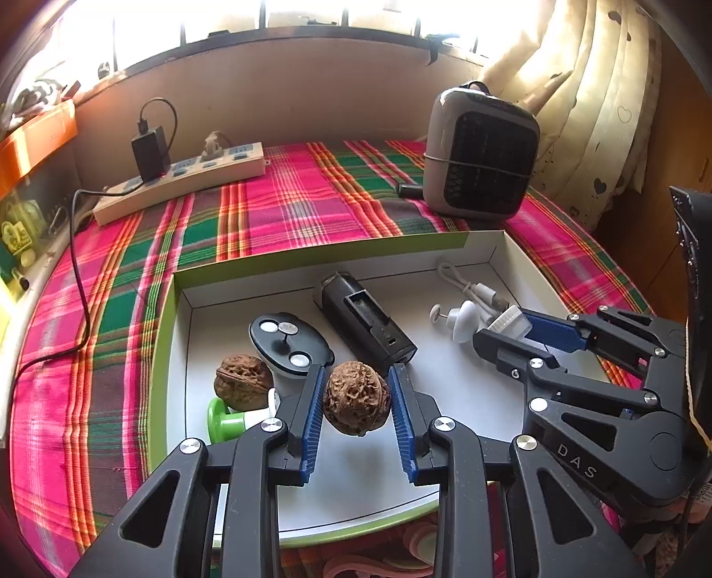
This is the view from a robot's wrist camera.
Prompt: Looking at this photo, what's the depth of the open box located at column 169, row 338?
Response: 12.3 cm.

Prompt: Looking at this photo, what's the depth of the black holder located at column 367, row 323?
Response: 14.2 cm.

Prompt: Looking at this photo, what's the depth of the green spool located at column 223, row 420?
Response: 9.1 cm.

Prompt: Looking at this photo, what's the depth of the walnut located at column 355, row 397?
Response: 9.7 cm.

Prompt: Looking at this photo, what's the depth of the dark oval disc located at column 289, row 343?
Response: 13.5 cm.

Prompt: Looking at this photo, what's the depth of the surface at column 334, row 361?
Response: 14.9 cm.

